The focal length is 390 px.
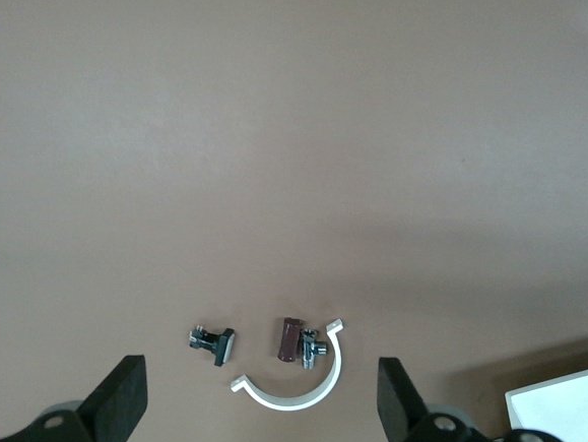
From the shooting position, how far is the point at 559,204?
0.607 m

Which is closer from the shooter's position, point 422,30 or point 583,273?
point 422,30

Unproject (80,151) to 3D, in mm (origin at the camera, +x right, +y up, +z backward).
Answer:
(-312, 101, -569)

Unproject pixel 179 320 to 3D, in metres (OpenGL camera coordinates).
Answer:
(-0.178, -0.155, -0.603)

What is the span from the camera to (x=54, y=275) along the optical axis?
0.588 meters

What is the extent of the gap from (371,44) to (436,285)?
372mm

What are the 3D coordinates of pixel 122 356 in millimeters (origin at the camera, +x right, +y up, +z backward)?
(-270, -213, -606)

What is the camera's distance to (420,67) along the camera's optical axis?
0.576 m

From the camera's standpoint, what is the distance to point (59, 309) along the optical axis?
594 mm

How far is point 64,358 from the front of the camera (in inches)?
23.71

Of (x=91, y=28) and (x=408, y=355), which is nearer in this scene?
(x=91, y=28)

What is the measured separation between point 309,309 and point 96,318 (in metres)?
0.329

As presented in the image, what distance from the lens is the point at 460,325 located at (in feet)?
2.042

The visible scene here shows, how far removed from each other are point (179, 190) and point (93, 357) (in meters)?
0.297

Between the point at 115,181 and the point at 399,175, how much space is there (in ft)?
1.385

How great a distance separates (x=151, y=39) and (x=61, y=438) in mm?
573

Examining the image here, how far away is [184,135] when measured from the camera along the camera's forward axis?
57.3 cm

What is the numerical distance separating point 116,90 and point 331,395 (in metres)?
0.568

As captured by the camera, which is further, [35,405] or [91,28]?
[35,405]

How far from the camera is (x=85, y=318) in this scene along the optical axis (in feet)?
1.959

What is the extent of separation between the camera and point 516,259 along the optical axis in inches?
24.17
